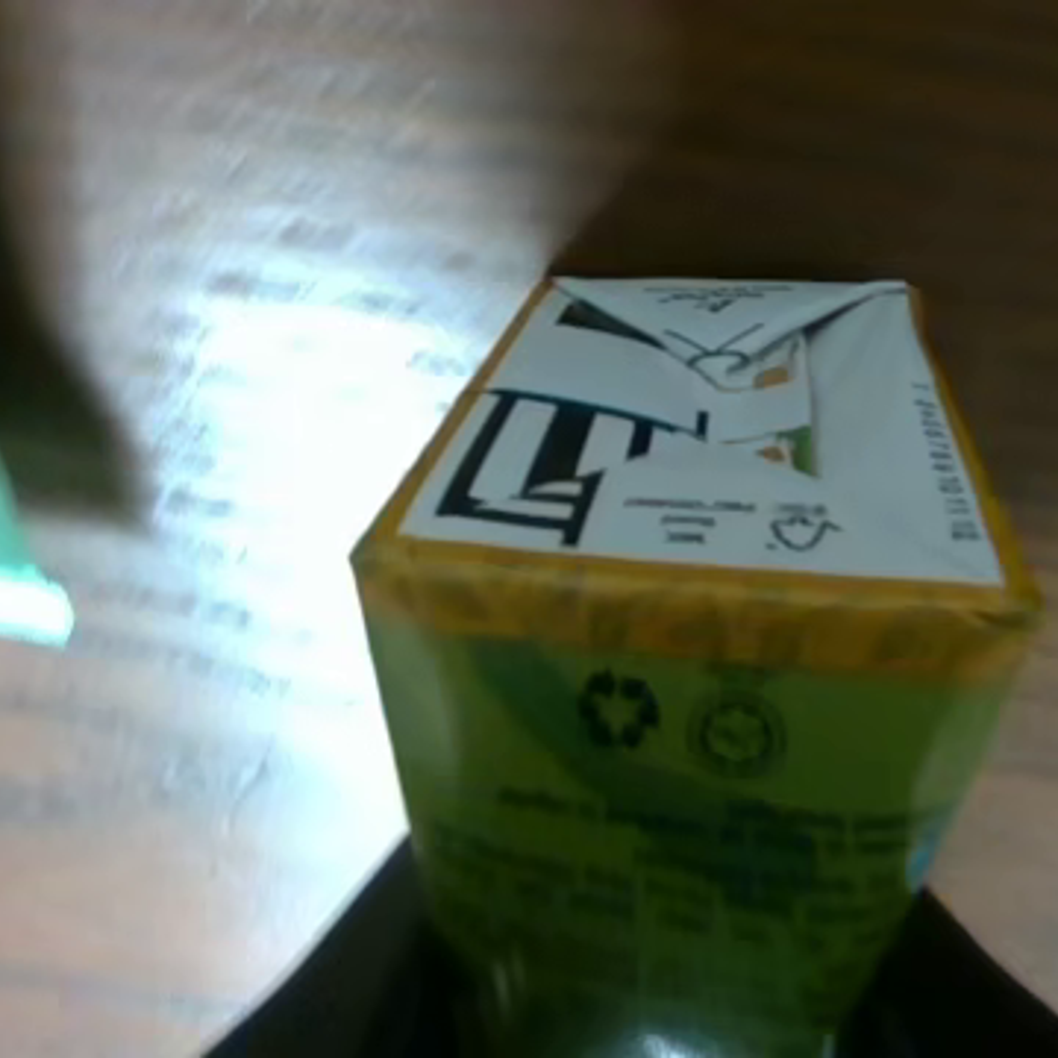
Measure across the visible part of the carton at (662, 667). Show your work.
Real size ≈ 3.6 cm
Edges: (373, 664), (1011, 672)
Apparent size = sqrt((1011 - 373)^2 + (672 - 664)^2) = 638 px
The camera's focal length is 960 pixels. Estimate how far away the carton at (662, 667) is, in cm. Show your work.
Distance = focal length * real size / apparent size = 960 * 3.6 / 638 = 5.4 cm
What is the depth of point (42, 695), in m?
0.13
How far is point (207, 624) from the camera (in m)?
0.12
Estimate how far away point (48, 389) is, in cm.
10.5
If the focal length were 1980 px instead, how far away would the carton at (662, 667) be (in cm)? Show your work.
Distance = focal length * real size / apparent size = 1980 * 3.6 / 638 = 11.2 cm
